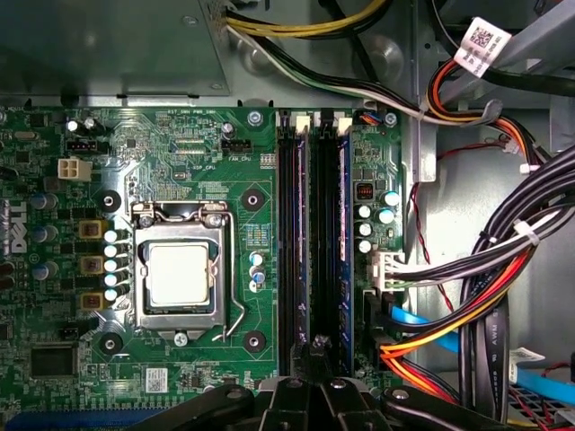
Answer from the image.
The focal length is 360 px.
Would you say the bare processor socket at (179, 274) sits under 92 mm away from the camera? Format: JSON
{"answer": false}

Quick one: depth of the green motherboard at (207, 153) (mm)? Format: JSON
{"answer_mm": 188}

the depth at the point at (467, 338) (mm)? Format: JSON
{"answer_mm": 148}

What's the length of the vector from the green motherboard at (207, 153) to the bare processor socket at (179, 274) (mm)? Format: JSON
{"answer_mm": 65}

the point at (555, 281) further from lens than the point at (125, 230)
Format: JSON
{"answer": true}

